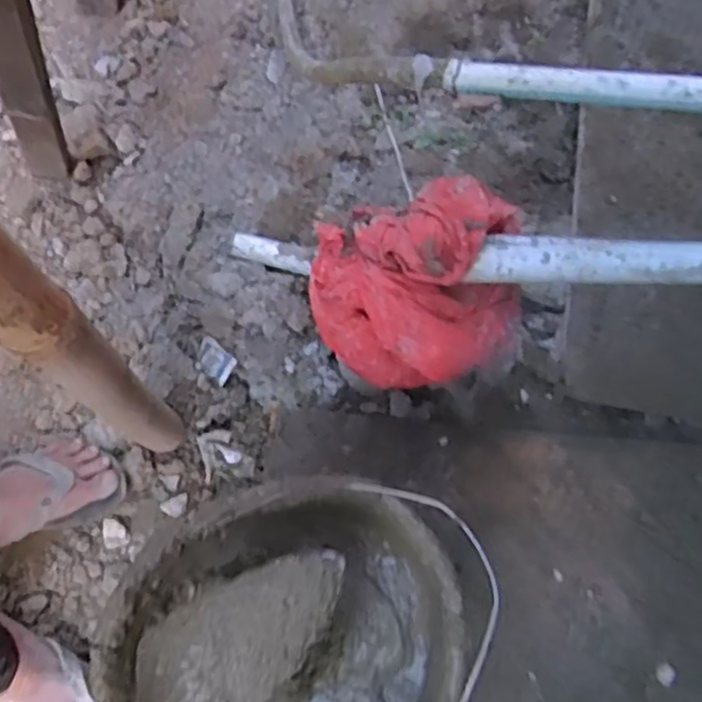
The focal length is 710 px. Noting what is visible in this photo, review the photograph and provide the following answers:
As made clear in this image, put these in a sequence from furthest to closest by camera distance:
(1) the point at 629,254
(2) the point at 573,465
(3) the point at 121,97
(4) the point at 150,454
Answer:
(3) the point at 121,97, (4) the point at 150,454, (2) the point at 573,465, (1) the point at 629,254

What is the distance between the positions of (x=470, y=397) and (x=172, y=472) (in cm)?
41.5

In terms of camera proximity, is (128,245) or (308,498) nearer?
(308,498)

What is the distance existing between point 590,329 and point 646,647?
0.316 metres

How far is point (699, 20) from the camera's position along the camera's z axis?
85.4 centimetres

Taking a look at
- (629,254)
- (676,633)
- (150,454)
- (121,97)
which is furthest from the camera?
(121,97)

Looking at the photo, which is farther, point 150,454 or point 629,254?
point 150,454

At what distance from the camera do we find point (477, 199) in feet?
1.951

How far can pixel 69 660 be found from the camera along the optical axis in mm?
832

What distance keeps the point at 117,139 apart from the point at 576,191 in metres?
0.644

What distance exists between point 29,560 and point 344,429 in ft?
1.476

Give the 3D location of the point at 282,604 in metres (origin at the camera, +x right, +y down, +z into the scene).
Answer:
(-0.048, 0.178, 0.499)

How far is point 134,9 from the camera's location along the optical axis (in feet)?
3.615

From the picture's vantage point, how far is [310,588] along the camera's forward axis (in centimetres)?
49.9

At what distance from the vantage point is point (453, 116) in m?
0.941

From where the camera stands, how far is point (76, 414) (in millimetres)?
954

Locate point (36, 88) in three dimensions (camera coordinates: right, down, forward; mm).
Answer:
(-364, -304, 827)

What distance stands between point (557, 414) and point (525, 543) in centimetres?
14.2

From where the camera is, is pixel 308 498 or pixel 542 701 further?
pixel 542 701

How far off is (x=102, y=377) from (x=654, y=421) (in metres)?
0.569

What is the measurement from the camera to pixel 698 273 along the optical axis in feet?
1.825

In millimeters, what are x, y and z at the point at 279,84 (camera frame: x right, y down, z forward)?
(-98, -364, 972)

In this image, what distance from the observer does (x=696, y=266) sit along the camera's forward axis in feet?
1.810
